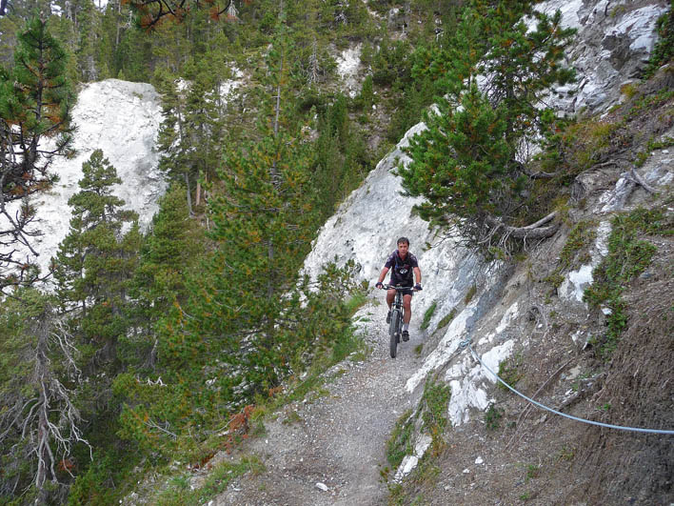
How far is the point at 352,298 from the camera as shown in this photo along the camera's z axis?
45.7 feet

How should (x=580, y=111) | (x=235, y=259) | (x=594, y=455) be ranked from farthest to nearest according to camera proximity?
1. (x=235, y=259)
2. (x=580, y=111)
3. (x=594, y=455)

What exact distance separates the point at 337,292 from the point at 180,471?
5118mm

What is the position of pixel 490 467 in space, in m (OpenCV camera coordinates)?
(1.59, 2.22, 4.06)

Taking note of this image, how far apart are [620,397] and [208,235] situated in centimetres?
849

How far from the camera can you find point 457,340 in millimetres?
6917

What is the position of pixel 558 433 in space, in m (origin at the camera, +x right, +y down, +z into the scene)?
(2.12, 1.72, 3.75)

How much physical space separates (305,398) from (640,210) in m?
6.06

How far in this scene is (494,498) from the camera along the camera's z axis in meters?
3.68

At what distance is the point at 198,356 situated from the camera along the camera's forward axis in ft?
30.9

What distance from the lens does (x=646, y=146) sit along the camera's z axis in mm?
5737

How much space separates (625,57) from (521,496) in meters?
8.57

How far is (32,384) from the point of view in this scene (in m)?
12.7

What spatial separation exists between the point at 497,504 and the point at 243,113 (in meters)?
37.8

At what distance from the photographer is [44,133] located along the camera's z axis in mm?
5971

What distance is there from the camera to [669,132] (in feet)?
18.6

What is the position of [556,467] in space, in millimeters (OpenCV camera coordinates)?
(1942, 1897, 3475)

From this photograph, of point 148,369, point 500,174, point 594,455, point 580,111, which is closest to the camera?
point 594,455

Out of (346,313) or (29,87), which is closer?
(29,87)

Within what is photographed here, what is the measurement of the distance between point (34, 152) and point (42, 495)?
1329 centimetres

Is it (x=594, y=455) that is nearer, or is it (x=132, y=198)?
(x=594, y=455)

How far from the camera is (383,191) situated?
1939 cm

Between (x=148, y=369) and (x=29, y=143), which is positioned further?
(x=148, y=369)
